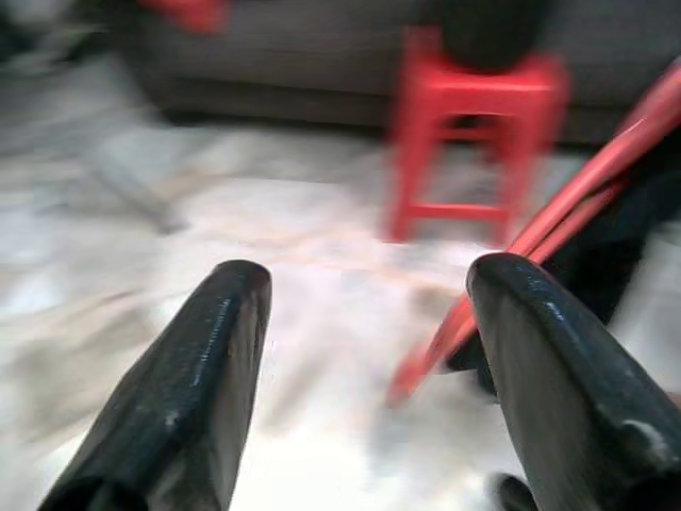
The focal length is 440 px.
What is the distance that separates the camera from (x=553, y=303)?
72 millimetres

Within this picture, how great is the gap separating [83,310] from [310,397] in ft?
1.899

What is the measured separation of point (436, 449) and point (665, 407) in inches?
33.98

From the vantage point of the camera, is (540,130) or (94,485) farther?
(540,130)

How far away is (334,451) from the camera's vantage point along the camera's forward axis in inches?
32.63

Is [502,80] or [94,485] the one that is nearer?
[94,485]

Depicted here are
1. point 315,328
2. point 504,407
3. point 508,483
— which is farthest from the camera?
point 315,328

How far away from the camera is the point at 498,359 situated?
0.088m

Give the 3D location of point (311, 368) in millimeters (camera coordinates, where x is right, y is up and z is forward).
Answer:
(-68, -242, 912)

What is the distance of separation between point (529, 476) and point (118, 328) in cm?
105.4

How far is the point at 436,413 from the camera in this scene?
869 mm

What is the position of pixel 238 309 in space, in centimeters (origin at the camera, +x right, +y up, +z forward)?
(-1.8, -0.9, 7.4)

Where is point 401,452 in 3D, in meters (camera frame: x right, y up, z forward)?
(0.113, -0.385, 0.831)

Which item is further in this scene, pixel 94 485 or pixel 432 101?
pixel 432 101

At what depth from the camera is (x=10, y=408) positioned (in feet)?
2.905

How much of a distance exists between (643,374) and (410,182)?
97.5 cm

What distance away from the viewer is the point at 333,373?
908 mm

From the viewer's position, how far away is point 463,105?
0.899 meters

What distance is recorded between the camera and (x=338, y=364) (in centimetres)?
91.8

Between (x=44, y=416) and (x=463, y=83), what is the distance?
1096mm

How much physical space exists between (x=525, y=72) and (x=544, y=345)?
968mm

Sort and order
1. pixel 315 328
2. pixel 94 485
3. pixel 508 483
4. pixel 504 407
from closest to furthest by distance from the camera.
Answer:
1. pixel 94 485
2. pixel 504 407
3. pixel 508 483
4. pixel 315 328

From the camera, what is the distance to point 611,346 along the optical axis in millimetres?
64
